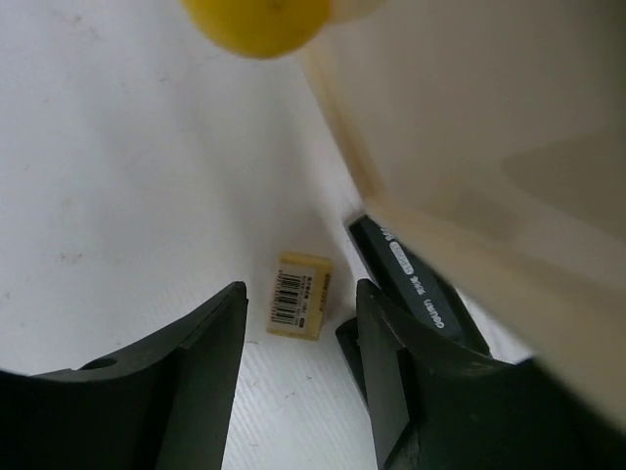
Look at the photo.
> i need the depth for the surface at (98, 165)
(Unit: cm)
About 15.8 cm from the camera.
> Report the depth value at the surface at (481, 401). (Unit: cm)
It's about 4.5 cm away.
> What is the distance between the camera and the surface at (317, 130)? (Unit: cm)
The camera is 15.6 cm from the surface at (317, 130).
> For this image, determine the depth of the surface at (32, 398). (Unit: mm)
Somewhere near 42 mm.
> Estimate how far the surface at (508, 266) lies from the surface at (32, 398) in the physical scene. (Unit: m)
roughly 0.161 m
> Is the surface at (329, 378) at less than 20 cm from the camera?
Yes.
